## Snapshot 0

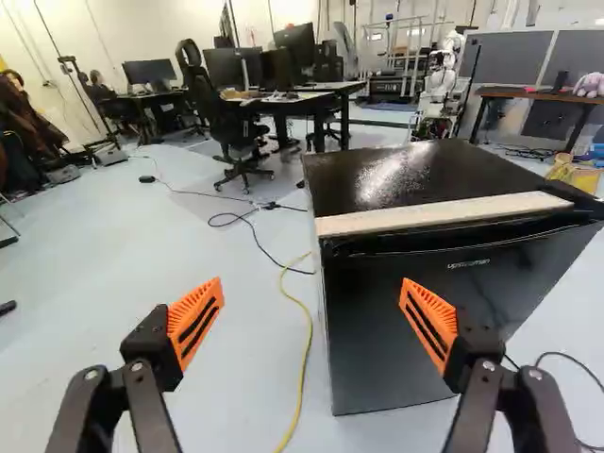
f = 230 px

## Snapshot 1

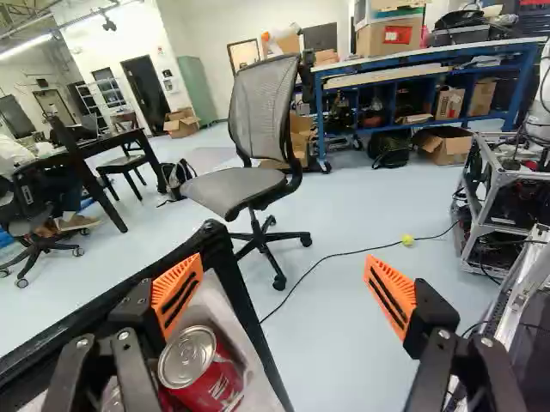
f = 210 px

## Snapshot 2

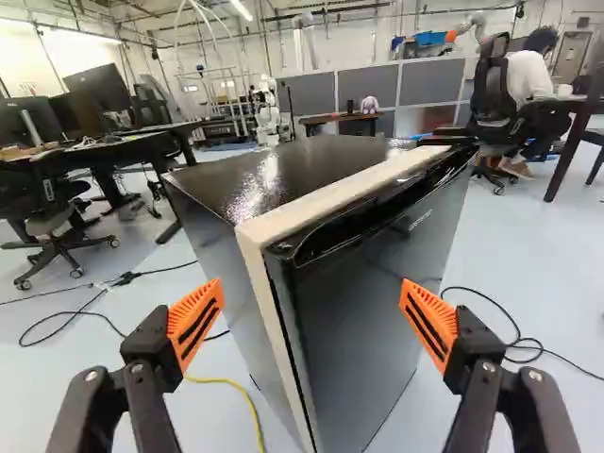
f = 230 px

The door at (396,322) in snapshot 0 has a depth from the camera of 0.452 meters.
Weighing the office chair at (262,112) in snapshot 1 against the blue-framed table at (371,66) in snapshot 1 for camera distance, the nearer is the office chair.
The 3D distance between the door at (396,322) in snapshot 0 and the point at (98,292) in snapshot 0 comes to 1.755 meters.
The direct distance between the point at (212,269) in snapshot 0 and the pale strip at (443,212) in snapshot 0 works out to 1.384 meters.
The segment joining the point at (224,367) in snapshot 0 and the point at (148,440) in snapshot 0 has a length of 1.047 meters.
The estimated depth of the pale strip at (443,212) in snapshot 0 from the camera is 0.368 meters.
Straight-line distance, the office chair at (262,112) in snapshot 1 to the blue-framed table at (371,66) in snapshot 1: 1.359 meters.
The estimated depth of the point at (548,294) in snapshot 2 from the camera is 1.078 meters.
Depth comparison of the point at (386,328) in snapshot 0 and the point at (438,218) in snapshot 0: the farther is the point at (386,328) in snapshot 0.
